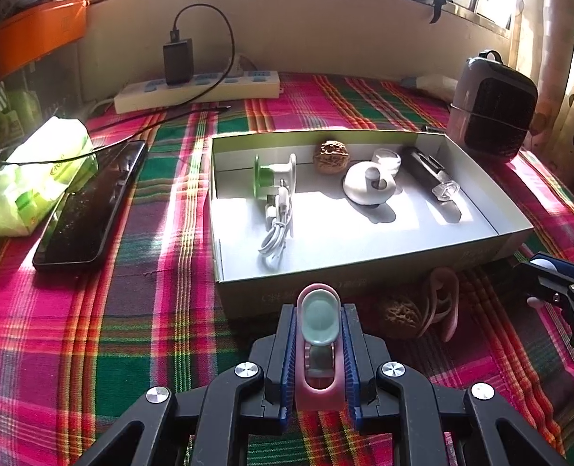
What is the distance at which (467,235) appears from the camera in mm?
213

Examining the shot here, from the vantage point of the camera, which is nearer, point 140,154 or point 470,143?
point 140,154

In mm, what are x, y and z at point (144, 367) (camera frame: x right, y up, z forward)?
(-80, -72, 134)

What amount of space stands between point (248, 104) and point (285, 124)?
86mm

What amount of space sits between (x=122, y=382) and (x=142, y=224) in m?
0.12

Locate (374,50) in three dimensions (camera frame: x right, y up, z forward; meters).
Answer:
(0.163, 0.363, 0.478)

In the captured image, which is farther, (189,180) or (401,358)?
(189,180)

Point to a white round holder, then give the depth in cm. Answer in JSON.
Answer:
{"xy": [367, 187], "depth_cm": 22.2}

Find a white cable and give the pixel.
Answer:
(278, 229)

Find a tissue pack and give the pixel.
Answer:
[40,178]

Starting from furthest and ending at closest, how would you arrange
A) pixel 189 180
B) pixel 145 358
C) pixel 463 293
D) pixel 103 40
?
1. pixel 103 40
2. pixel 189 180
3. pixel 463 293
4. pixel 145 358

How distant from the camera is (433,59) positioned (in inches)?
19.27

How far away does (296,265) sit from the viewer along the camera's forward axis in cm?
18.5

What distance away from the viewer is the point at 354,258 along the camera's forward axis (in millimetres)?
191

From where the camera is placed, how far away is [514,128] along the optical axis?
0.870ft

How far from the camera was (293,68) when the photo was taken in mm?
493

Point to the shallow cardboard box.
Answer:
(365, 260)

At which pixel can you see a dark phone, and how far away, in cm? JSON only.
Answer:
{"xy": [90, 205], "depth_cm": 20.6}

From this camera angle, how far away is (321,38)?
45.6cm

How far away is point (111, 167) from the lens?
0.24 m

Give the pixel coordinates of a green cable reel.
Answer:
[270,172]

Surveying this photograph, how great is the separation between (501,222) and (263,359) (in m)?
0.24

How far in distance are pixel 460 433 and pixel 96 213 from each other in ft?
0.85
